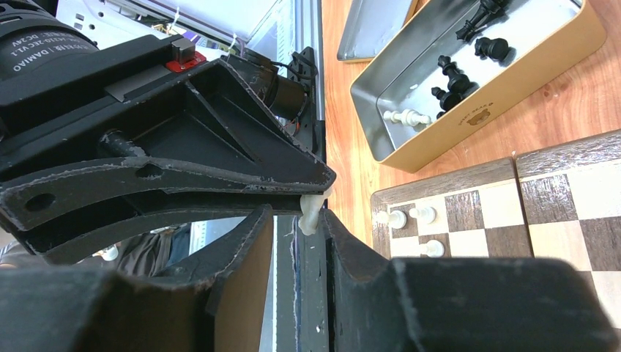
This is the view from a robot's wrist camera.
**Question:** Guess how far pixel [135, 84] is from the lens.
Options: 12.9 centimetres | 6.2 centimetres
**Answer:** 12.9 centimetres

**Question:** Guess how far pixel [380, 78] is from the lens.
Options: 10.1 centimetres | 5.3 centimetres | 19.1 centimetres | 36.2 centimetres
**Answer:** 36.2 centimetres

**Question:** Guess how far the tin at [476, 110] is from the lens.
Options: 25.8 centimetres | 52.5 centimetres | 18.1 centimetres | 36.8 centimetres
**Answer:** 25.8 centimetres

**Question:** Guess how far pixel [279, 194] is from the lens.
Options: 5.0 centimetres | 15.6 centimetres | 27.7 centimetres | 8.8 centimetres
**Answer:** 15.6 centimetres

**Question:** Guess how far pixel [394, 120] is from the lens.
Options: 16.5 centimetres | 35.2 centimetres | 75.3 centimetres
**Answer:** 35.2 centimetres

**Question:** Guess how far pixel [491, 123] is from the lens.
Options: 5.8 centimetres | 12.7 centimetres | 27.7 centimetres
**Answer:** 27.7 centimetres

